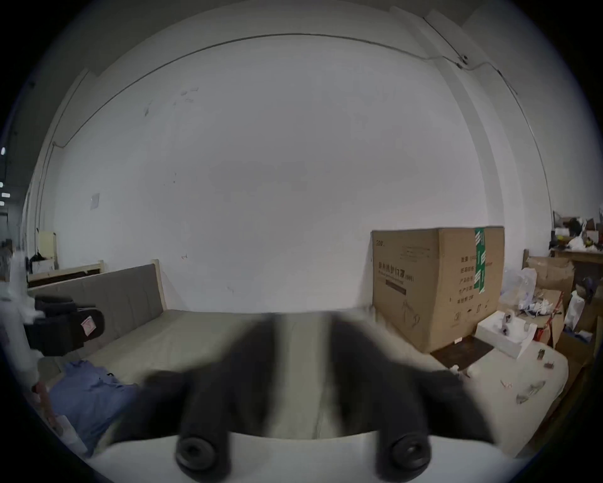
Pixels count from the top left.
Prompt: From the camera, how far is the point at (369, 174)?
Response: Close to 107.0 centimeters.

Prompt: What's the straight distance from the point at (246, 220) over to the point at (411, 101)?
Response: Straight line: 168.8 centimeters.

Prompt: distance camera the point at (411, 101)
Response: The camera is 102.3 centimeters from the point at (411, 101).

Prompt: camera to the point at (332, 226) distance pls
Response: Somewhere near 108.6 centimeters.

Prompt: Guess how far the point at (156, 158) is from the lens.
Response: 103.5 centimeters, roughly.

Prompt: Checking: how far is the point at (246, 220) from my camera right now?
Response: That's 107.3 centimeters.

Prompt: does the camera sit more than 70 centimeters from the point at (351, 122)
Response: yes

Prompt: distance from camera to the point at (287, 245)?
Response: The depth is 108.4 centimeters.

